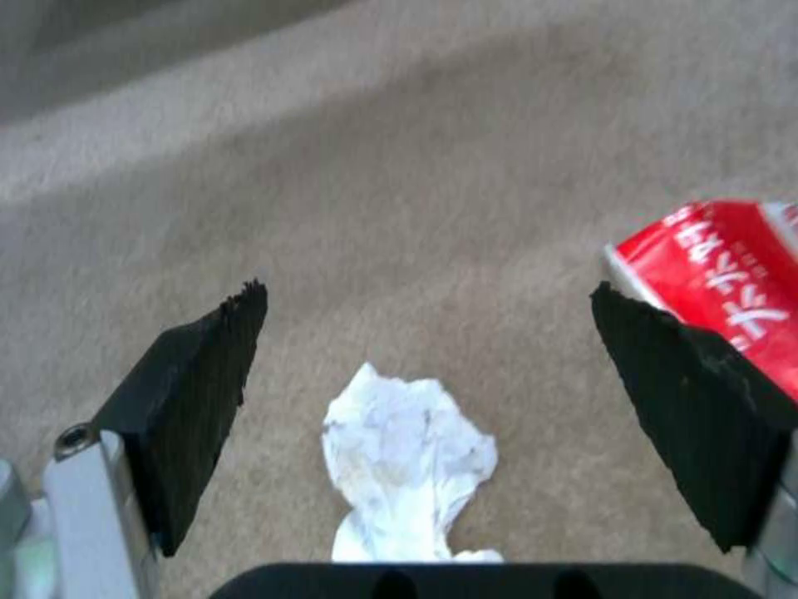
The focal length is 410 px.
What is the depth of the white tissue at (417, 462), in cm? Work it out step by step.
Real size ≈ 9.9 cm
Edge pixels: (328, 467), (496, 459)
Size in pixels = √((496 - 328)² + (467 - 459)²) = 168 px
Distance = focal length × real size / size in pixels = 410 × 9.9 / 168 = 24.2 cm
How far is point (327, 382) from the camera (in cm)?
28.3
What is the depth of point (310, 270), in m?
0.325
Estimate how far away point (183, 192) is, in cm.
38.7
